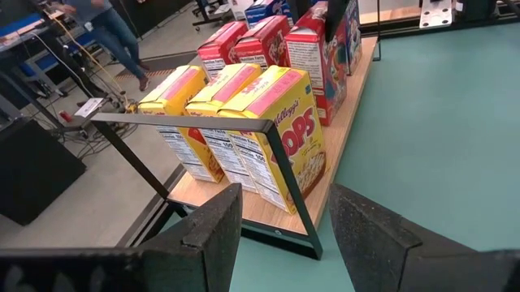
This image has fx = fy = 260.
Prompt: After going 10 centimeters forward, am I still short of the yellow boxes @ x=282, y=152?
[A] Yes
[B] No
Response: [B]

